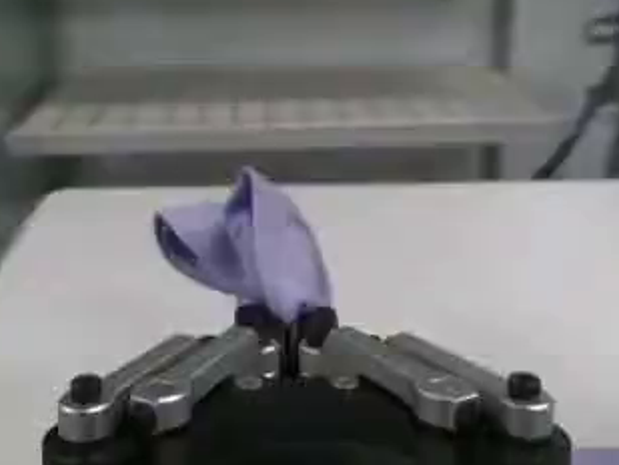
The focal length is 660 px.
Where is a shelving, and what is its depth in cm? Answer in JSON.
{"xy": [137, 111], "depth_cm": 114.3}
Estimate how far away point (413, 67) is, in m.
1.381
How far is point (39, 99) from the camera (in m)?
1.235
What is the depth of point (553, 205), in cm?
62.7
